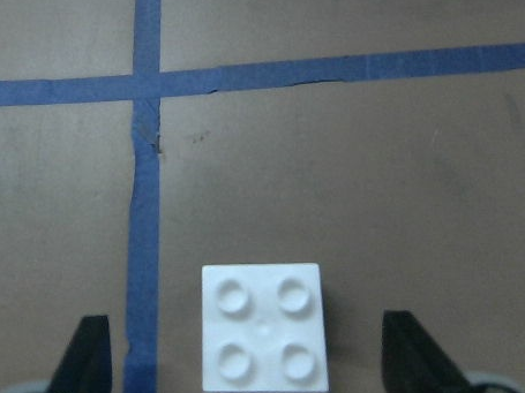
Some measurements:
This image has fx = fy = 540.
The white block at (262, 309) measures 1.2 inches across.
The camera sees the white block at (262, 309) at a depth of 5.5 inches.
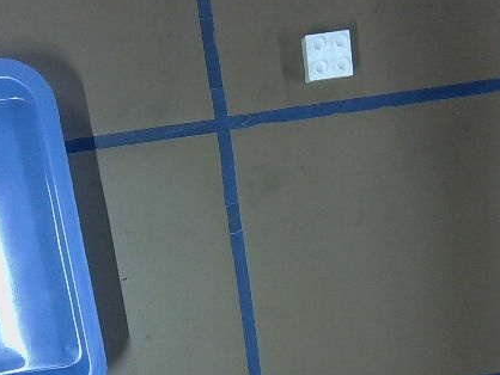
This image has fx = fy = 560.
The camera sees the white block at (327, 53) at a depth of 15.5 inches.
